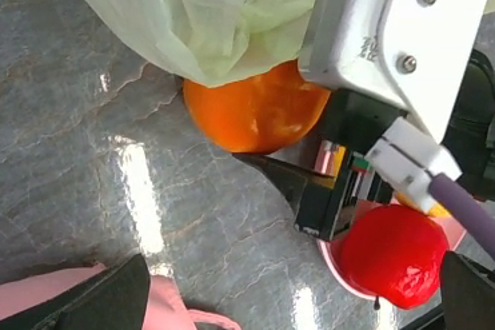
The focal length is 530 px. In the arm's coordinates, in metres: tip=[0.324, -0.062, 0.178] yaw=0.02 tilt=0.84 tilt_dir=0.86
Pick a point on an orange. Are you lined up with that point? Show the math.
Orange: at (262, 112)
Spot straight below the gripper: (106, 162)
Offset right in the picture ~ 0.069 m
Offset up in the picture ~ 0.026 m
Picture right, in the arm's axes = (cos(yaw), sin(yaw)) = (cos(0.02), sin(0.02)) = (1.000, 0.020)
Picture up, in the arm's axes = (-sin(yaw), cos(yaw)) = (-0.020, 1.000)
Move = offset right * picture right + offset up * picture up = 0.069 * (1.000, 0.020) + 0.026 * (-0.020, 1.000) = (0.068, 0.027) m
New position = tip + move = (0.324, -0.062) + (0.068, 0.027) = (0.392, -0.035) m
Length of the move = sqrt(0.068**2 + 0.027**2) = 0.073 m
Lined up (within 0.02 m)? 0.073 >= 0.02, so no
